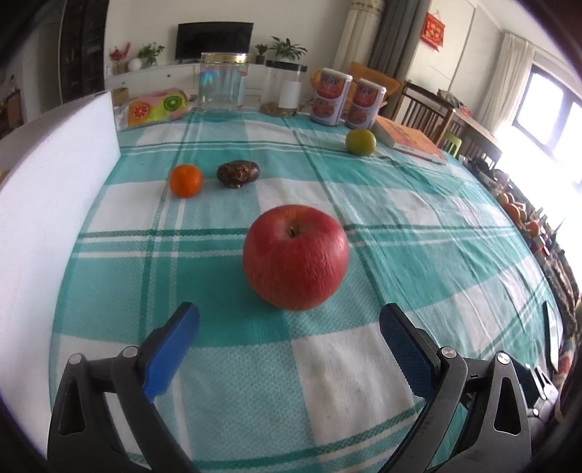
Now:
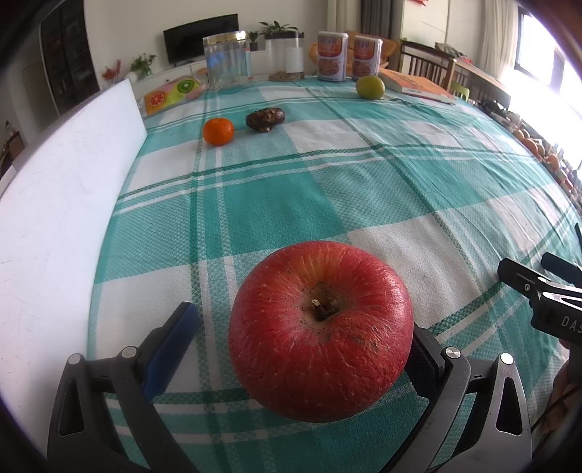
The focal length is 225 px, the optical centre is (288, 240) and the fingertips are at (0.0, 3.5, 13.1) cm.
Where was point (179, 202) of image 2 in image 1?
[133, 266]
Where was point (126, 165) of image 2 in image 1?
[93, 192]
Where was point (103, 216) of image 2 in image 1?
[64, 254]
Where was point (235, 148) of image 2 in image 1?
[199, 206]
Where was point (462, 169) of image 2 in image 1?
[435, 256]
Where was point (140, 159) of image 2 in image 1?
[107, 188]
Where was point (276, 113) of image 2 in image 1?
[249, 171]
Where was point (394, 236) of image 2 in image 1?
[338, 346]
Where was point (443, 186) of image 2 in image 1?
[408, 282]
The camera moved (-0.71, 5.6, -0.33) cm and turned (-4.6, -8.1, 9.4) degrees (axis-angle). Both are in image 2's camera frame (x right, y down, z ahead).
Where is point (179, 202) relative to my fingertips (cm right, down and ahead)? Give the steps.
Match in image 1: (133, 266)
Lens distortion: too large to triangulate
Depth ≈ 16.4 cm
Right of the camera ≈ -8.8 cm
Down from the camera ≈ -3.1 cm
From the fingertips = (right, down, depth) - fingertips = (-8.8, -3.1, 16.4) - (0.0, 3.5, 13.1) = (-8.8, -6.6, 3.3) cm
Between the fingers? no
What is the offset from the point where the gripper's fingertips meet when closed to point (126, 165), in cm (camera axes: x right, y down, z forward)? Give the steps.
Match in image 1: (93, 192)
Lens distortion: too large to triangulate
Depth ≈ 19.5 cm
Right of the camera ≈ -18.2 cm
Down from the camera ≈ -8.5 cm
From the fingertips = (right, down, depth) - fingertips = (-18.2, -8.5, 19.5) - (0.0, 3.5, 13.1) = (-18.2, -12.0, 6.4) cm
Between the fingers? no
